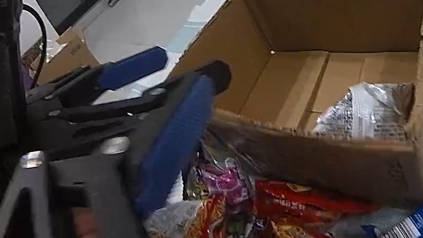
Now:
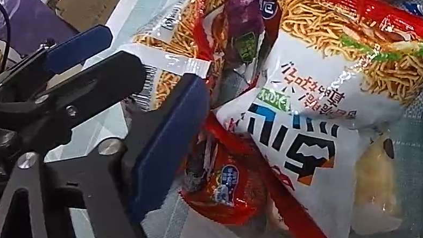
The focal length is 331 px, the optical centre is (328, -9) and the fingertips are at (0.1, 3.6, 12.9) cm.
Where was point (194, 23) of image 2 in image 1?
[201, 231]
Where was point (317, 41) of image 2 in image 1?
out of view
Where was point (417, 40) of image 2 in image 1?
out of view
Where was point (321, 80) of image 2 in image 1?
out of view
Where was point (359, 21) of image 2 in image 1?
out of view
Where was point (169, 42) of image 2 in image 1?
out of view
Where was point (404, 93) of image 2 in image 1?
out of view
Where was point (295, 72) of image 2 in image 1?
out of view
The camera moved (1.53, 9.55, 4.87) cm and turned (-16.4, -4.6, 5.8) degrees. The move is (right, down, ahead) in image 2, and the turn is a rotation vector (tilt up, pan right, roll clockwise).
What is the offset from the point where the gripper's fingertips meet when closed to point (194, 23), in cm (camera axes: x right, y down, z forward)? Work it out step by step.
In image 1: (201, 231)
Lens distortion: too large to triangulate
Depth ≈ 15.7 cm
Right of the camera ≈ -6.8 cm
Down from the camera ≈ 1.6 cm
Offset = (right, down, depth) - fingertips = (-6.8, 1.6, 15.7) - (0.1, 3.6, 12.9) = (-6.9, -2.0, 2.8) cm
If I closed now, would that point be between the fingertips? no
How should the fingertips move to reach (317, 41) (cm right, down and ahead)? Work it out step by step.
In image 1: out of view, so can't triangulate
Depth ≈ 12.0 cm
Right of the camera = (x - centre x) * depth / focal length = (317 - 328) * 12.0 / 331 = -0.4 cm
Down from the camera = (y - centre y) * depth / focal length = (41 - (-9)) * 12.0 / 331 = 1.8 cm
Offset = (right, down, depth) - fingertips = (-0.4, 1.8, 12.0) - (0.1, 3.6, 12.9) = (-0.5, -1.8, -0.9) cm
If I closed now, would that point be between the fingertips? no
